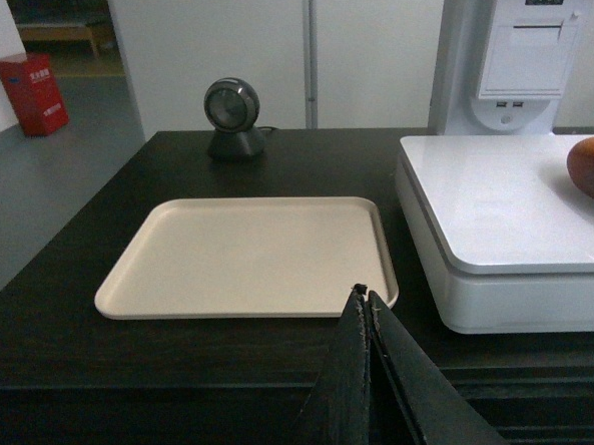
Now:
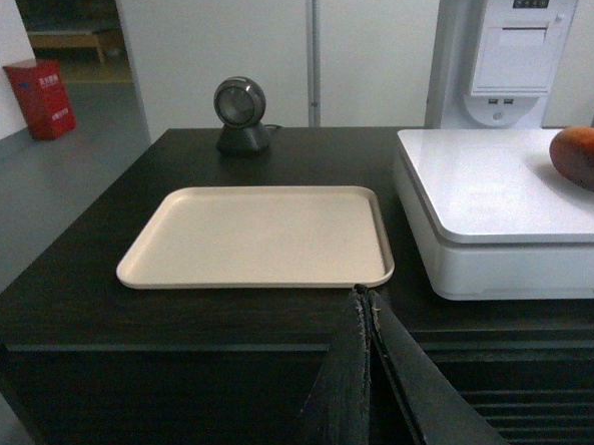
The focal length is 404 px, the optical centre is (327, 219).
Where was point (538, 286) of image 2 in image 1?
[558, 318]
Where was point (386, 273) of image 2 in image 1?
[389, 299]
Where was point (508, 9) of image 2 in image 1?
[520, 6]
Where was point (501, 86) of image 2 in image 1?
[510, 89]
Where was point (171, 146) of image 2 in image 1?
[160, 152]
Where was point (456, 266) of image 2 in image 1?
[468, 297]
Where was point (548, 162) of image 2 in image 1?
[564, 175]
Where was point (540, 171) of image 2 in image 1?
[555, 184]
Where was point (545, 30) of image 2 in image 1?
[559, 28]
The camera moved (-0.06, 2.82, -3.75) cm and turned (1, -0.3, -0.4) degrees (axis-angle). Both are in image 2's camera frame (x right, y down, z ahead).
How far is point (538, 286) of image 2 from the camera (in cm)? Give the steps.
In image 1: (558, 318)
Lens distortion: small
Without the rotation = (558, 318) rotated by (-1, 0.3, 0.4) degrees = (561, 327)
Parallax in y = 327 - 286 = 41 px
Pixels from centre = 327 - 219 = 108 px
Depth = (focal length * move down - pixels from centre * move ahead) / parallax = (404 * 2.82 - 108 * (-3.75)) / 41 = (1139.28 - (-405)) / 41 = 1544.28 / 41 = 37.7 cm
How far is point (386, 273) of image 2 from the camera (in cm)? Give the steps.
In image 1: (389, 299)
Lens distortion: small
Without the rotation = (389, 299) rotated by (-1, 0.3, 0.4) degrees = (391, 307)
Parallax in y = 307 - 273 = 34 px
Pixels from centre = 307 - 219 = 88 px
Depth = (focal length * move down - pixels from centre * move ahead) / parallax = (404 * 2.82 - 88 * (-3.75)) / 34 = (1139.28 - (-330)) / 34 = 1469.28 / 34 = 43.2 cm
